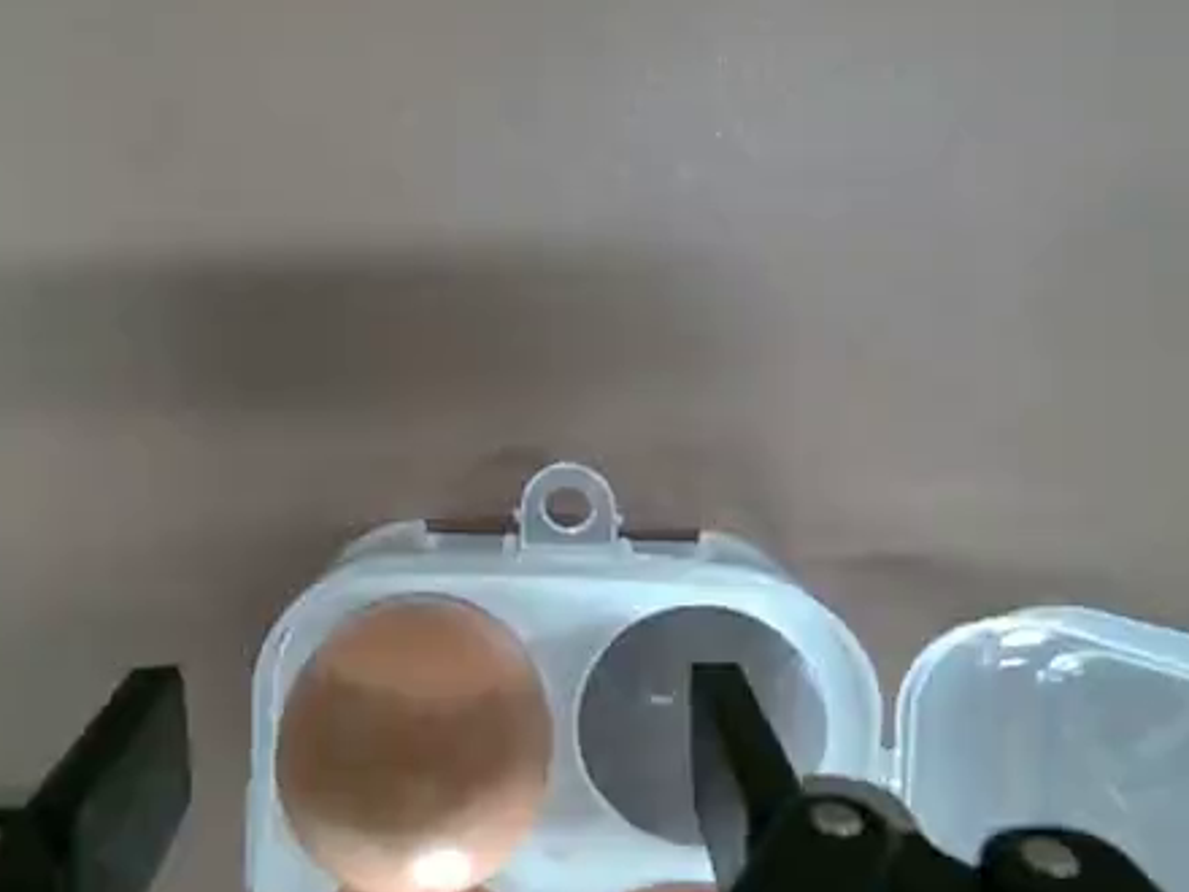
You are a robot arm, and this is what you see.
Tell me how wide the brown egg seen at (422,712) is. Give it in inches. It may not be in the frame, in which case answer "skip". 1.7 inches
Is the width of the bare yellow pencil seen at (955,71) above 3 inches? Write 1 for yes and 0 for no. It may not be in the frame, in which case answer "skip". skip
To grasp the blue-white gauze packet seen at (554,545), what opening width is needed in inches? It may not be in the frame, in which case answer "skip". skip
